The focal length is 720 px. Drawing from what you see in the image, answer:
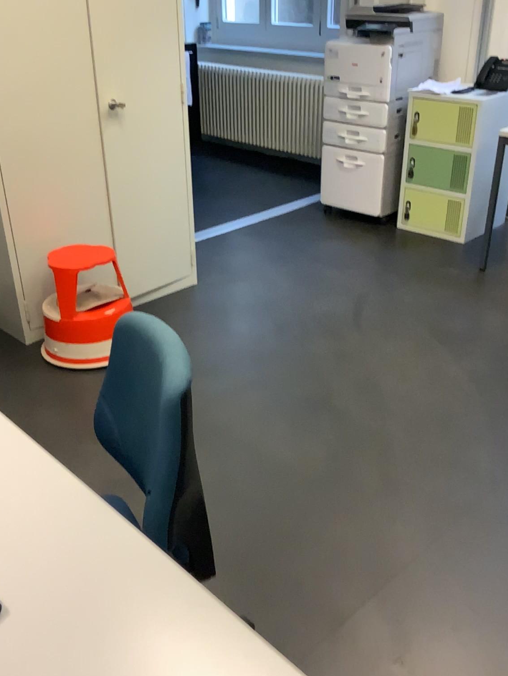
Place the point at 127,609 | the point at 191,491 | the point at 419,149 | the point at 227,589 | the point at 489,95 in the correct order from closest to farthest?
the point at 127,609 < the point at 191,491 < the point at 227,589 < the point at 489,95 < the point at 419,149

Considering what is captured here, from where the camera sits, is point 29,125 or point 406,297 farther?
point 406,297

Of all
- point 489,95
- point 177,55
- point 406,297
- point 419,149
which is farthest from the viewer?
point 419,149

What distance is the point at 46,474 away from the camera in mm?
1185

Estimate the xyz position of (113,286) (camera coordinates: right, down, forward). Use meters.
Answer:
(-0.63, -0.23, 3.23)

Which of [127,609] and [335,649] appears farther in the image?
[335,649]

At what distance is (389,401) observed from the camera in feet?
8.91

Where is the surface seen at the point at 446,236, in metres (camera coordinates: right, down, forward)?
(1.16, -0.61, 4.37)

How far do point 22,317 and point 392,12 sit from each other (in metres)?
2.92

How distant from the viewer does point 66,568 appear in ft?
3.27

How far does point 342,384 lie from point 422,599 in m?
1.10

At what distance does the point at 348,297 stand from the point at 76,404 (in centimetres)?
151

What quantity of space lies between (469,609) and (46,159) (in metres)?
2.35

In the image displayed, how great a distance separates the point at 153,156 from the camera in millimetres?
3384

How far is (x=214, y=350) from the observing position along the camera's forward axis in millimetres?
3086

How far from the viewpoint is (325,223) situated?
15.0 ft

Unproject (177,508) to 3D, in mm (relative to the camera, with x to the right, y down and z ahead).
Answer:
(-134, 298, 1242)

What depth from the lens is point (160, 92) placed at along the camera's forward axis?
10.9 ft

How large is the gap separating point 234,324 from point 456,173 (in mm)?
1810

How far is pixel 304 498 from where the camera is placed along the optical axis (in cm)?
223

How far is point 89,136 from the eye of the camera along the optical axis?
3.10 metres

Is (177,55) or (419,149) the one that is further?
(419,149)

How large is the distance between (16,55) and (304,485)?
1.94 meters
